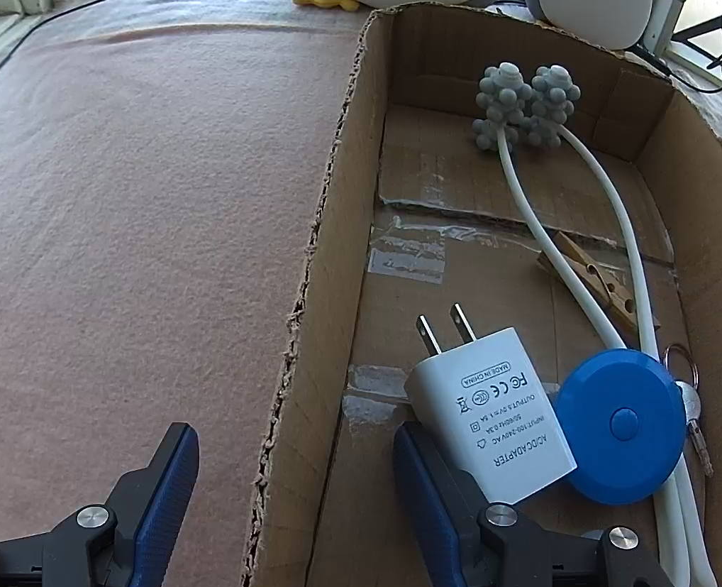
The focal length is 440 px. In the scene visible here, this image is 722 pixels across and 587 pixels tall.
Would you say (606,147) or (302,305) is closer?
(302,305)

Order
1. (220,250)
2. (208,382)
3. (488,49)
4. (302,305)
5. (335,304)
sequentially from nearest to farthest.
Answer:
(302,305)
(335,304)
(208,382)
(220,250)
(488,49)

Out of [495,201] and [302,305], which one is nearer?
[302,305]

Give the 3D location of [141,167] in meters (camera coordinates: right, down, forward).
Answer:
(-0.108, -0.066, 0.194)

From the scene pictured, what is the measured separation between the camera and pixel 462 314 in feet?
0.52

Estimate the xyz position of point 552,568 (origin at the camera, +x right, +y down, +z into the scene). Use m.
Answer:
(0.040, 0.052, 0.068)

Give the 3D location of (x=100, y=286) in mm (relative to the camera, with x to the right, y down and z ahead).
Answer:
(-106, -4, 157)

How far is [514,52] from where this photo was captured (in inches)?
7.44

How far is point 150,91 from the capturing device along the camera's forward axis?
232mm

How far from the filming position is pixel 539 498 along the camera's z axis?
0.399 ft

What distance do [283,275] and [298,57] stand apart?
173mm

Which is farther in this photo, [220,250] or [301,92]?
[301,92]

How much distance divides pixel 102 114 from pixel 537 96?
24.3cm

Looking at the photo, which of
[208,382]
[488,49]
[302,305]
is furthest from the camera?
[488,49]

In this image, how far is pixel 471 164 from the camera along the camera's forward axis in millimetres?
197

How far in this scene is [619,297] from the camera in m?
0.15

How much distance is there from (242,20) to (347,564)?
0.36 m

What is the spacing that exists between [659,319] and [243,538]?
0.618ft

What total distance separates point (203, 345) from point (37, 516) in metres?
0.09

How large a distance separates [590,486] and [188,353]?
14.2cm

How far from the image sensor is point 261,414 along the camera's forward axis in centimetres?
13.6

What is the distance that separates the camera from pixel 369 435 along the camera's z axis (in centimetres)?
13.1

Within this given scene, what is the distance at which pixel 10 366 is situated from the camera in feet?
0.44
